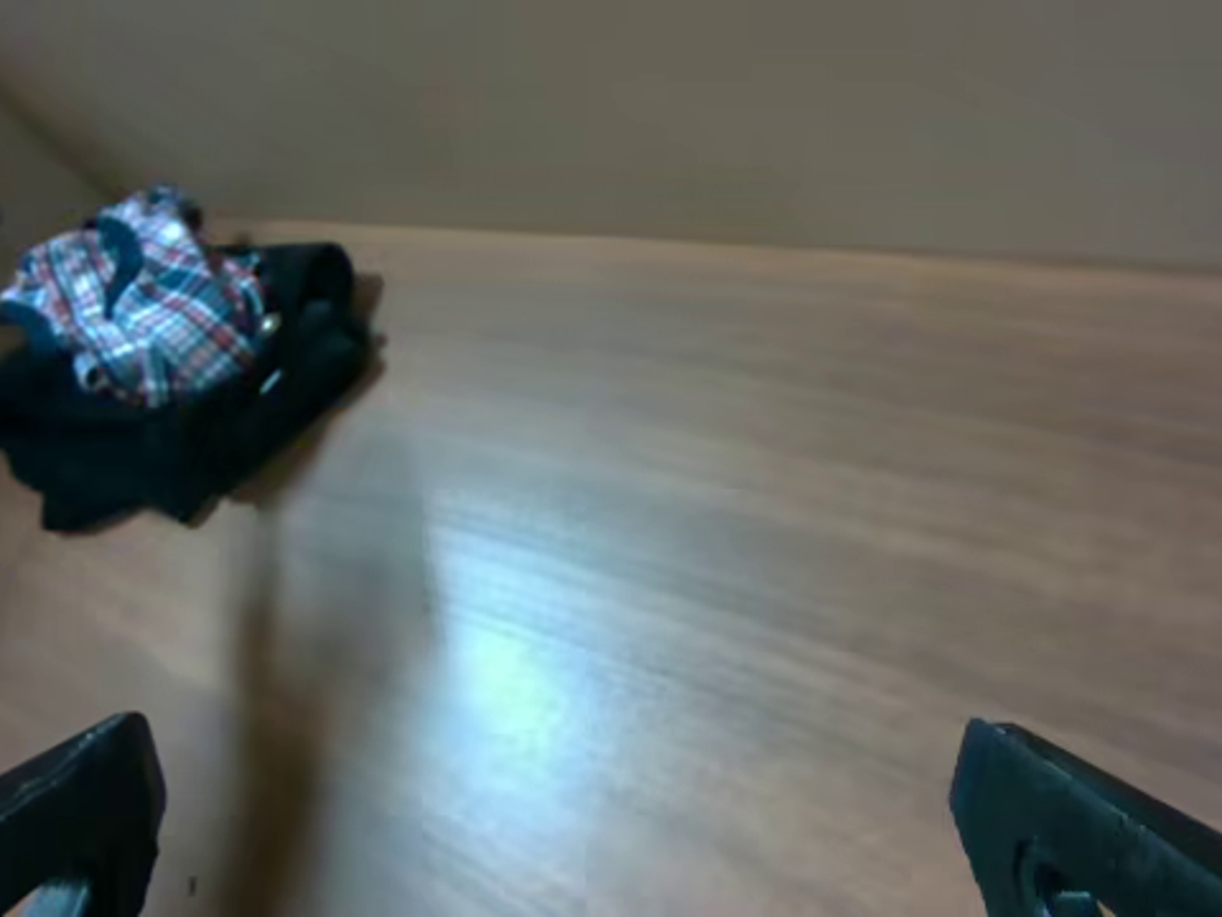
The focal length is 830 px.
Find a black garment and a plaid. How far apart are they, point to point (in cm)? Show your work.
Black garment: pixel (113, 459), depth ≈ 59.6 cm
Plaid: pixel (164, 342), depth ≈ 53.7 cm
Offset in the image plane ≈ 10.2 cm
Depth offset = 59.6 − 53.7 = 5.9 cm
Distance = √(offset in the image plane² + depth offset²) = √(10.2² + 5.9²) = 11.8 cm
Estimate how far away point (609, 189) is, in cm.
53.4
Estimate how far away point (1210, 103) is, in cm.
32.9
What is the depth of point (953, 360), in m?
0.422
